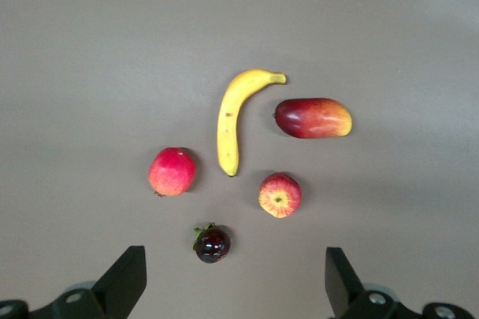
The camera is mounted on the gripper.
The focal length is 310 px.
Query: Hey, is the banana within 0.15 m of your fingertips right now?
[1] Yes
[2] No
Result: [2]
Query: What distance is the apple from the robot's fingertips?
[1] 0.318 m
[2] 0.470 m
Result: [1]
